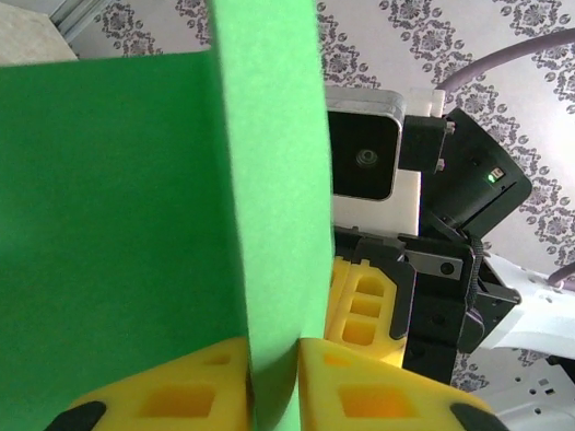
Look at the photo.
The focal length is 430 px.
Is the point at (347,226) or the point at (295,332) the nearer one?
the point at (295,332)
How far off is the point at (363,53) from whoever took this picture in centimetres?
68.4cm
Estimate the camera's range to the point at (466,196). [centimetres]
24.8cm
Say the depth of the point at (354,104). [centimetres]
16.8cm
